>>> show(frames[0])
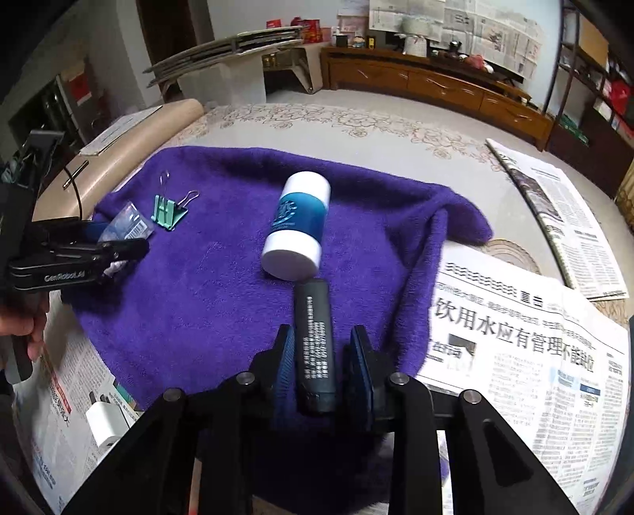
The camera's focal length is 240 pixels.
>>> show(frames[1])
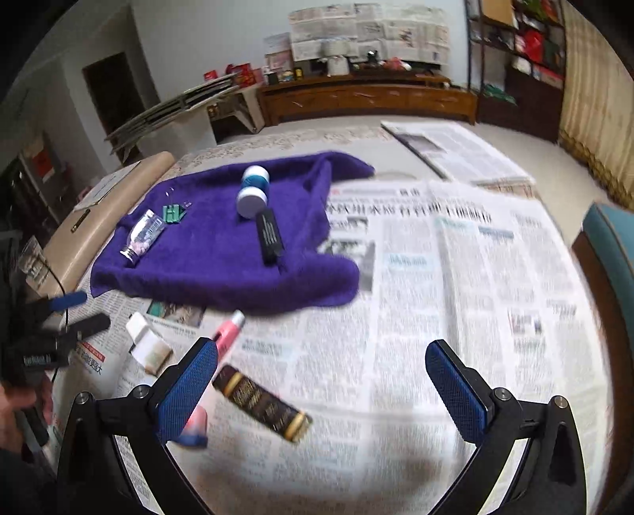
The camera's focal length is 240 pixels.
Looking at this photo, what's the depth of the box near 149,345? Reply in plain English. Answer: The box near 149,345 has a depth from the camera of 166 millimeters.
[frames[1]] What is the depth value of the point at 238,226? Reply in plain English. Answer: Looking through the camera, the point at 238,226 is about 277 millimeters away.
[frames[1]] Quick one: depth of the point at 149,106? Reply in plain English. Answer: Looking through the camera, the point at 149,106 is about 2055 millimeters away.
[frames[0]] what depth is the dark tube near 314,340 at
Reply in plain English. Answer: Measured from the camera, the dark tube near 314,340 is 128 millimeters away.
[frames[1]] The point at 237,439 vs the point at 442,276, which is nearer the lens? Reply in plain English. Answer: Of the two, the point at 237,439 and the point at 442,276, the one nearest the camera is the point at 237,439.
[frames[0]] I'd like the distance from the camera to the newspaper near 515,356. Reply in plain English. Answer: The estimated depth of the newspaper near 515,356 from the camera is 122 millimeters.
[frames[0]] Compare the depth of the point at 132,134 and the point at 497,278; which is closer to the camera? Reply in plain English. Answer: Looking at the point at 132,134 and the point at 497,278, the camera sits closer to the point at 497,278.
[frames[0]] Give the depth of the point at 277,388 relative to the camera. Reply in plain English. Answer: Along the camera's viewing axis, the point at 277,388 is 77 millimeters out.
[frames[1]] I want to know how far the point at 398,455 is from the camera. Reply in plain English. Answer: Measured from the camera, the point at 398,455 is 118 millimeters away.
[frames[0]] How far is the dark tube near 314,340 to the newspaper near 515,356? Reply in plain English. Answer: A string stretched from the dark tube near 314,340 to the newspaper near 515,356 would measure 140 millimeters.
